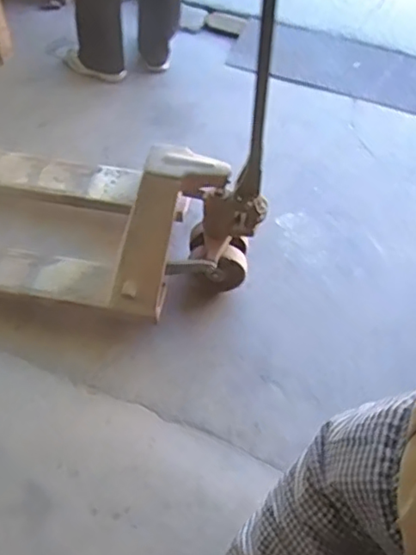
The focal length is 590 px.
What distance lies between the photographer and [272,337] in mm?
1642

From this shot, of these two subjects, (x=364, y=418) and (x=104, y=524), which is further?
(x=104, y=524)

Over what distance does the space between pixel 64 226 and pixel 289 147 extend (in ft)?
2.427

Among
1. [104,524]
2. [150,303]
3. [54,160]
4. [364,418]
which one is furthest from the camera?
[54,160]

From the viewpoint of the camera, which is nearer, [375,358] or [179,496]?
[179,496]

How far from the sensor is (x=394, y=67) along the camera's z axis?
6.661ft

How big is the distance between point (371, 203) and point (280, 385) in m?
0.674

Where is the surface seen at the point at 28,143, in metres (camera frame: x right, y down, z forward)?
(-0.588, -0.421, 1.949)

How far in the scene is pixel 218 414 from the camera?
150.2cm

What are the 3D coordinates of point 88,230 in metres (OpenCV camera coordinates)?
(-0.359, -0.129, 1.762)

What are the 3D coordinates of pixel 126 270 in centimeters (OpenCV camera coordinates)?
(-21.1, -0.8, 150.5)

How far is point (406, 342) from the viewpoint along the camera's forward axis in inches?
65.79

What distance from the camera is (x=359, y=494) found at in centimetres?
32.5

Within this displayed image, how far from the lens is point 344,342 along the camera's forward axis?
166.7 centimetres

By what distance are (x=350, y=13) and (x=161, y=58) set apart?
64.2 cm

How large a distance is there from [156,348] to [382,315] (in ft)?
2.168

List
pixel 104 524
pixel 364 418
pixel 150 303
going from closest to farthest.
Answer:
1. pixel 364 418
2. pixel 104 524
3. pixel 150 303

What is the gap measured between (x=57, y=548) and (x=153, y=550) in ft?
0.724

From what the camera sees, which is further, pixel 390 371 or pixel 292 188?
pixel 292 188

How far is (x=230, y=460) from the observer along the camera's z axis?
141.9 centimetres

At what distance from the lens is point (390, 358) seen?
5.420ft

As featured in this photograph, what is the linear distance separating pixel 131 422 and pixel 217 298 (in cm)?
41.9

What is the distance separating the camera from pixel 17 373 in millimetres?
1483
